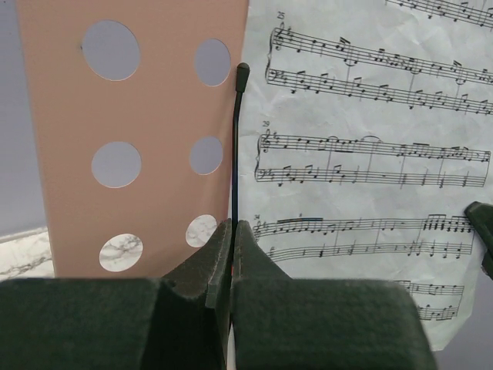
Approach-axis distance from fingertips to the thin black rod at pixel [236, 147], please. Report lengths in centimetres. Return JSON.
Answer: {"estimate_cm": 3.8}
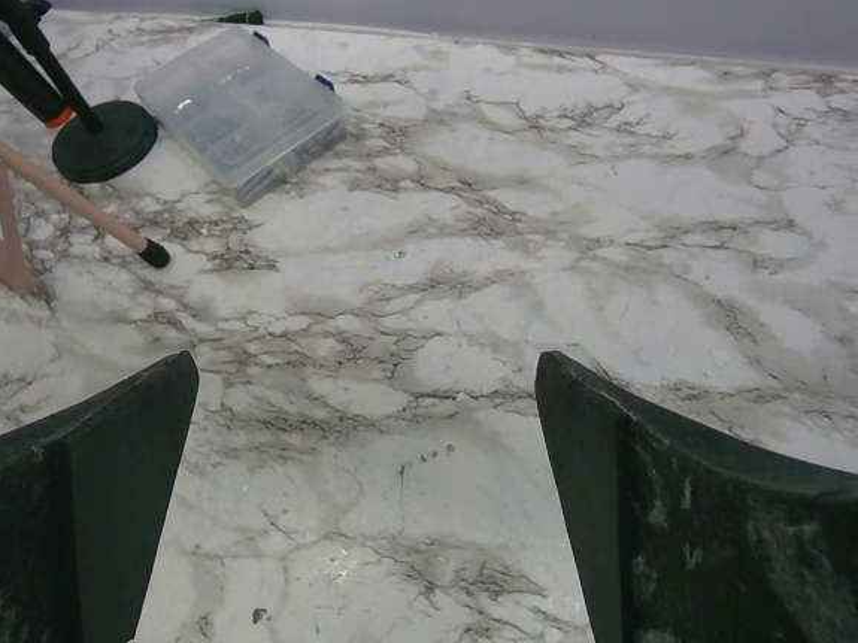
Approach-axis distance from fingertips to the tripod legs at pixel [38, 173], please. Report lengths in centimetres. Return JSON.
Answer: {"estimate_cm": 25.1}
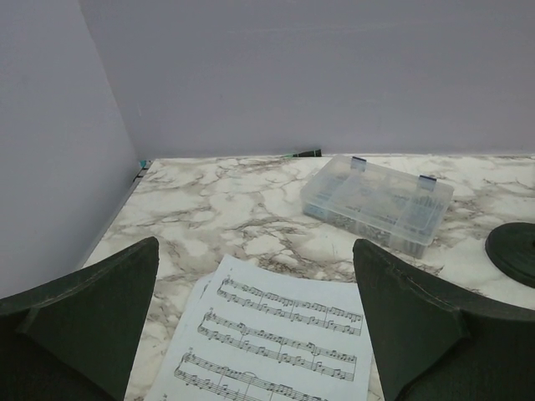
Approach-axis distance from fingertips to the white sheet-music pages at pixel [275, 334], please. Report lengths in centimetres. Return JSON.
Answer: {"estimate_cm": 4.5}
